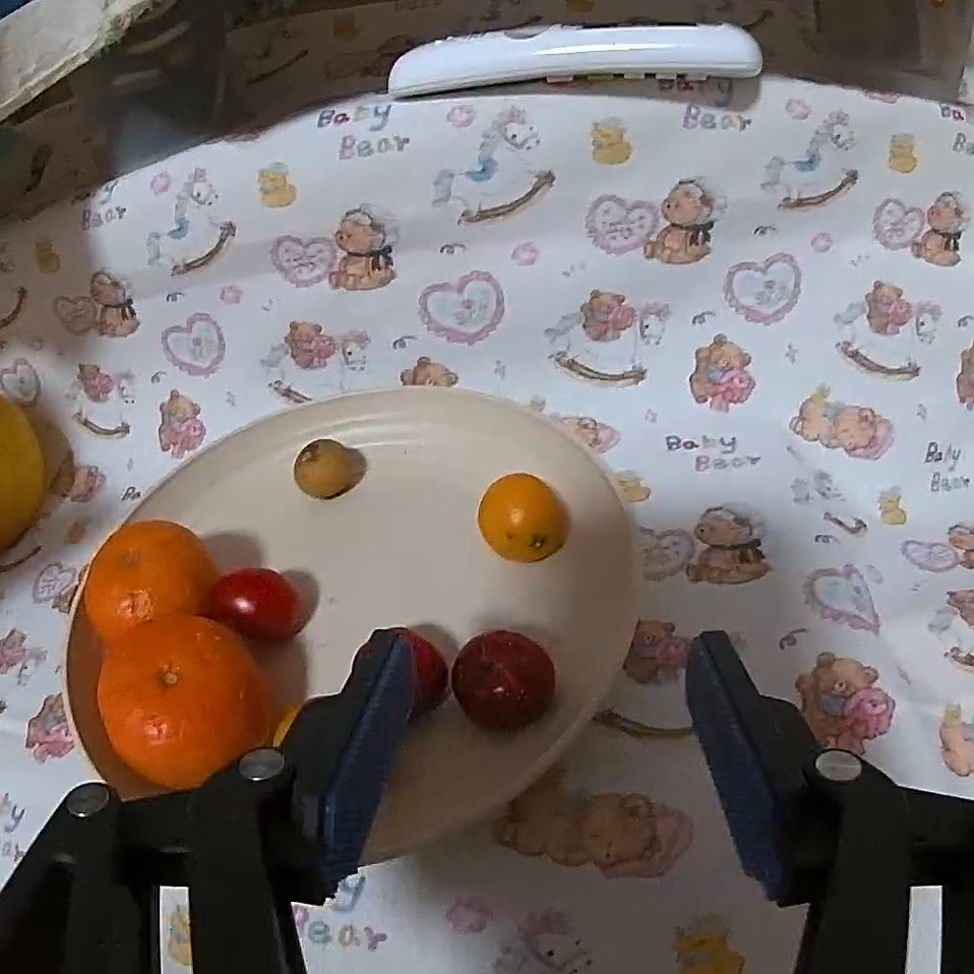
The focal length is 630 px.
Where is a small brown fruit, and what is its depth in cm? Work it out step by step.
Pixel: (328, 467)
Opposite edges: (307, 496), (345, 445)
Apparent span = √((345 - 307)² + (496 - 445)²) = 64 px
Physical span ≈ 2.5 cm
Depth = focal length · physical span / apparent span = 630 · 2.5 / 64 = 24.6 cm
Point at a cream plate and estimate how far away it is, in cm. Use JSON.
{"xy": [450, 426], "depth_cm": 24.6}
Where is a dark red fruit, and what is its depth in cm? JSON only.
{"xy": [503, 678], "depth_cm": 15.1}
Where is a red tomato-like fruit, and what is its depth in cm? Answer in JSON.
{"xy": [254, 602], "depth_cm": 17.3}
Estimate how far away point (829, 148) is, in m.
0.212
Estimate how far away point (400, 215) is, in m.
0.226
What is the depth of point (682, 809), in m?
0.141
